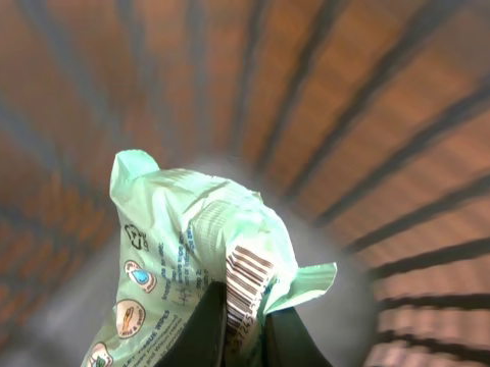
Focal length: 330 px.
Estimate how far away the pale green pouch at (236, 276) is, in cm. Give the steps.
True size ≈ 5.6 cm
Endpoints: (120, 259), (326, 290)
Size in the image = √((326 − 120)² + (290 − 259)²) = 208 px
Distance = focal length × true size / size in the image = 330 × 5.6 / 208 = 8.9 cm
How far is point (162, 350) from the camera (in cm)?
8.8
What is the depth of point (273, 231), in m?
0.085
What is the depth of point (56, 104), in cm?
18.7
